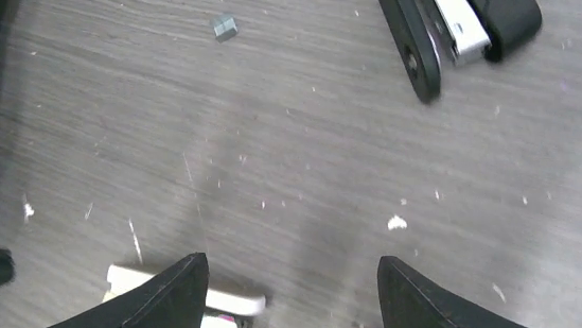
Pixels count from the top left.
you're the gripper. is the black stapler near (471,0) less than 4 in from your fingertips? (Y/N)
N.
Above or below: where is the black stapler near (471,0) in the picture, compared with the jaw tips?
Above.
